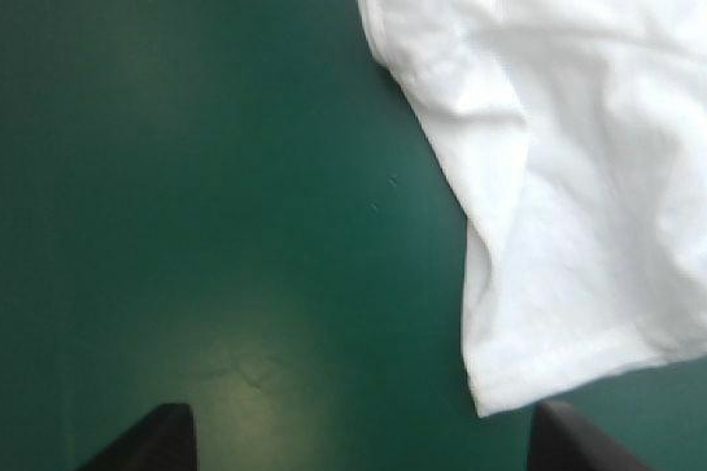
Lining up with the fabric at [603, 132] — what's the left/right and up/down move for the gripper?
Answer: 99 mm to the right and 35 mm up should do it.
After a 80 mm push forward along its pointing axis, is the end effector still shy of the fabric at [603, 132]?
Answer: yes
